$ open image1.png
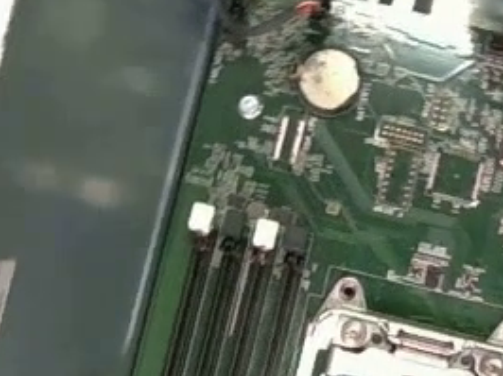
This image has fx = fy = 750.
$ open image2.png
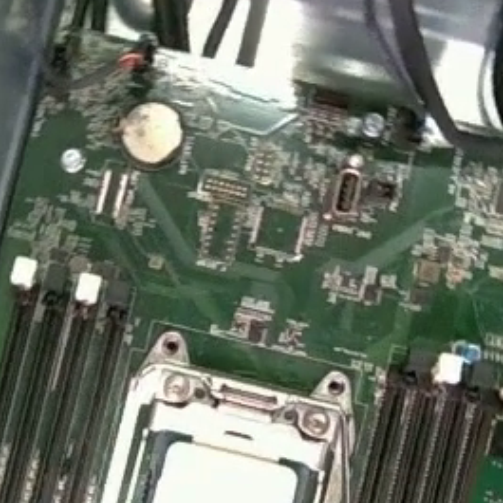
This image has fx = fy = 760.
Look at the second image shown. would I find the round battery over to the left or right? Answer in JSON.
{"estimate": "left"}
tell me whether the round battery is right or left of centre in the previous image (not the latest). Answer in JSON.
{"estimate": "right"}
